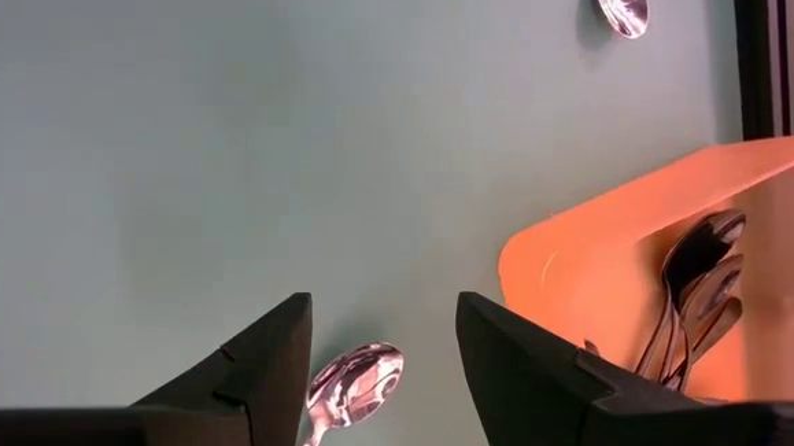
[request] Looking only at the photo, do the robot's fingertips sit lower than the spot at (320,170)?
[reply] yes
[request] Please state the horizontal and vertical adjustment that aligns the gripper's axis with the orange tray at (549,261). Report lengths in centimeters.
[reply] right: 7.5 cm, down: 2.1 cm
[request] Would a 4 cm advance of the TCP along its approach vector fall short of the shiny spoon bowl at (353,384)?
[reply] yes
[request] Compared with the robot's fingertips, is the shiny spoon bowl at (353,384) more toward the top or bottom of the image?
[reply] bottom
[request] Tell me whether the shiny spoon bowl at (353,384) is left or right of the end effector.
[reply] left
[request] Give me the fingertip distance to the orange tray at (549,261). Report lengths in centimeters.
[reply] 11.4 cm
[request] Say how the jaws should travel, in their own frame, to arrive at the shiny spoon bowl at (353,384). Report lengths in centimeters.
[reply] left: 1.1 cm, down: 8.6 cm, forward: 8.3 cm
